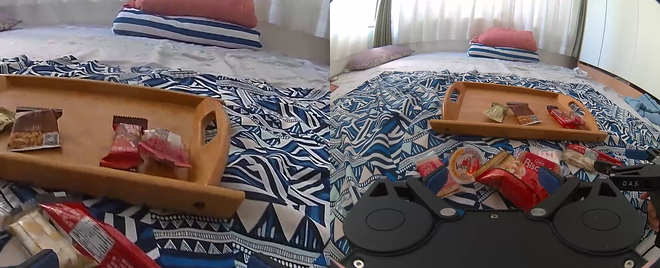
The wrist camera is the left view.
Q: Can you see whether the pale wafer pack at (42, 235) or the wooden tray at (92, 98) is farther from the camera?
A: wooden tray
Q: Report the depth value at point (270, 36). Use mm.
A: 1588
Q: Please tell me the depth of point (188, 18) as seen from the camera. Use mm.
A: 1275
Q: how much farther is point (203, 115) compared to point (203, 191)
Use mm.
A: 165
Q: Guess how far point (107, 26) is from the lens. Use mm.
A: 1630
Q: Can you tell how far point (305, 67) is from the camera (mm)?
A: 1130
Q: distance the pale wafer pack at (42, 235) and the wooden tray at (92, 98)
Use mm.
A: 284
